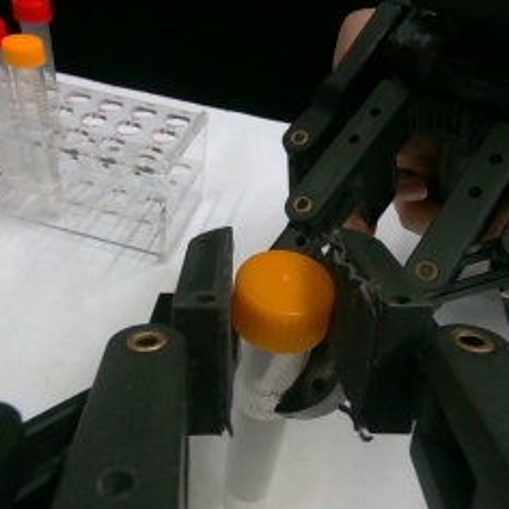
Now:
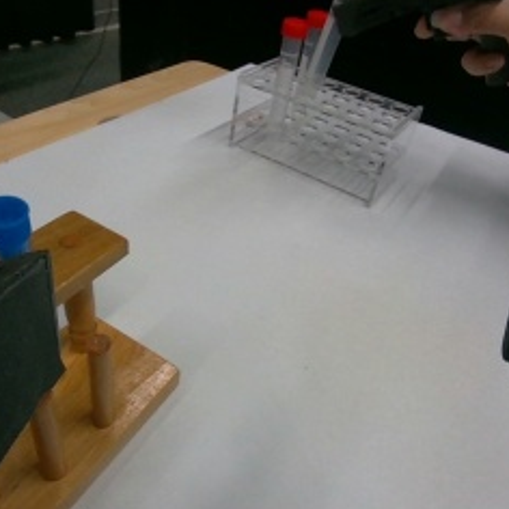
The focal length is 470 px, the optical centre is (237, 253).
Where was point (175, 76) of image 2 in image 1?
out of view
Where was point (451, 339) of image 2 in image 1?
[286, 465]
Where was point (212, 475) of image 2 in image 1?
out of view
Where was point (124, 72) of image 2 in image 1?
out of view
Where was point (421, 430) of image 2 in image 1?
out of view
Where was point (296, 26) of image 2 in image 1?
out of view
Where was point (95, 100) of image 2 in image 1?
out of view
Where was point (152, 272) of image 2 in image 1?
out of view
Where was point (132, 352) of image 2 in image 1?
out of view
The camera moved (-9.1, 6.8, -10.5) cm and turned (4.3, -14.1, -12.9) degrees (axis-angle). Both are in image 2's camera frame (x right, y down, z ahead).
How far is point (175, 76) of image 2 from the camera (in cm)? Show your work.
Same point in image 1: out of view, so can't triangulate
Depth by eye ≈ 65.1 cm
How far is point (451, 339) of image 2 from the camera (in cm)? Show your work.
Same point in image 1: (286, 465)
Lens distortion: small
Corrected for the turn = (286, 465) rotated by (-4.3, 14.1, 12.9) degrees = (353, 540)
Parallax in y = 540 − 339 = 201 px
Pixels from centre = 540 − 253 = 287 px
Depth = (focal length × move down − pixels from centre × move ahead) / parallax = (470 × 6.8 − 287 × (-10.5)) / 201 = (3196 − (-3013.5)) / 201 = 6209.5 / 201 = 30.9 cm
